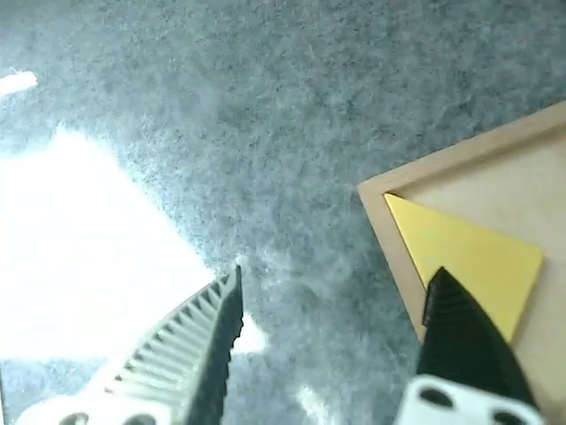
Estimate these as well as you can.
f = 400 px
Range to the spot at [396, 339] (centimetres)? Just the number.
17.6
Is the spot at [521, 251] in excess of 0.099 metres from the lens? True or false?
true
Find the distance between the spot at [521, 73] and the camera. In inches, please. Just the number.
7.8
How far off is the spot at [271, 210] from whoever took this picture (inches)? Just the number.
8.4
